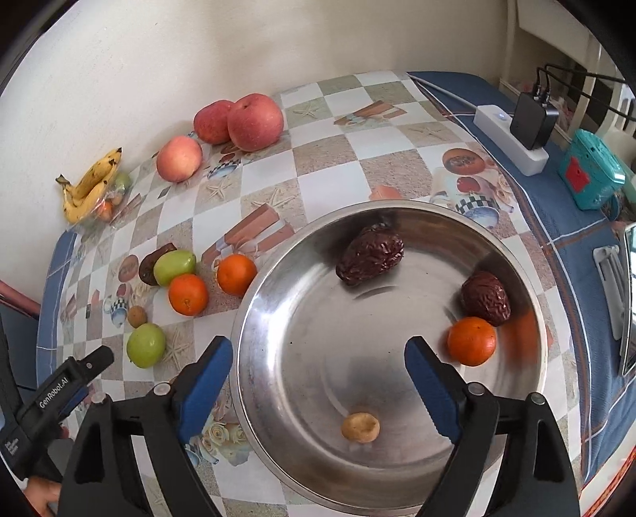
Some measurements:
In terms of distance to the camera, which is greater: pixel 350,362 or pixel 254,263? pixel 254,263
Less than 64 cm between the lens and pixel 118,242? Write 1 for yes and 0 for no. 1
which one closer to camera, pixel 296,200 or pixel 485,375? pixel 485,375
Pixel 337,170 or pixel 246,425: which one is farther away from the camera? pixel 337,170
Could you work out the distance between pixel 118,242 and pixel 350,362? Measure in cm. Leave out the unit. 39.4
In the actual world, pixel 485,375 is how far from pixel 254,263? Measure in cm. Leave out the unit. 22.5
